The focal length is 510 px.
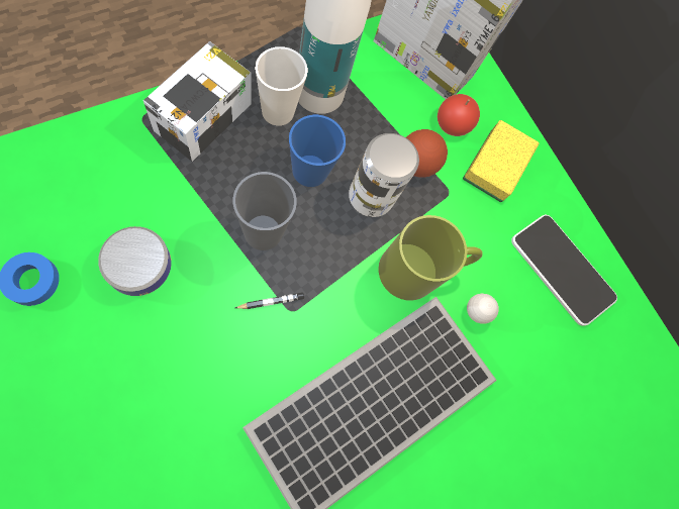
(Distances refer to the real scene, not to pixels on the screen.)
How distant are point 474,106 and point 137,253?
507mm

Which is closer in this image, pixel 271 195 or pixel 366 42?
pixel 271 195

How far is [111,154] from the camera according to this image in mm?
688

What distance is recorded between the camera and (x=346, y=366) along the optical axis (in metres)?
0.641

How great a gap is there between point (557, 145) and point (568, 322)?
16.50 inches

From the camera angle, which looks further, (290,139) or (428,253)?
(428,253)

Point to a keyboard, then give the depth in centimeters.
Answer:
(368, 408), 63.0 centimeters

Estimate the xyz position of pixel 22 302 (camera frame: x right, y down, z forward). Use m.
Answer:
(-0.386, 0.059, 0.593)

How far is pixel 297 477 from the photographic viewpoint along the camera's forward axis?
590 millimetres

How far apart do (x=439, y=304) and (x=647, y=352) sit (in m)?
0.300

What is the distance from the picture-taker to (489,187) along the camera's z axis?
746 mm

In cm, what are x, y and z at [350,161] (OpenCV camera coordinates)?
(1.5, -13.6, 74.4)

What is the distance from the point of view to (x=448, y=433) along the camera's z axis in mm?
651

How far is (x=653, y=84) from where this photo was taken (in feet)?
2.567

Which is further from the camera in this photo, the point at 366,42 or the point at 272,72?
the point at 366,42

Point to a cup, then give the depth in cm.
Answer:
[264,208], 67.4 cm

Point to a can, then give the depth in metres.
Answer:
(134, 261), 0.615 metres

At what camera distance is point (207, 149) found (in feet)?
2.339

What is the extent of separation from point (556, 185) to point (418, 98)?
245 mm

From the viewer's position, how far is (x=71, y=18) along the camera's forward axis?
177.4 centimetres
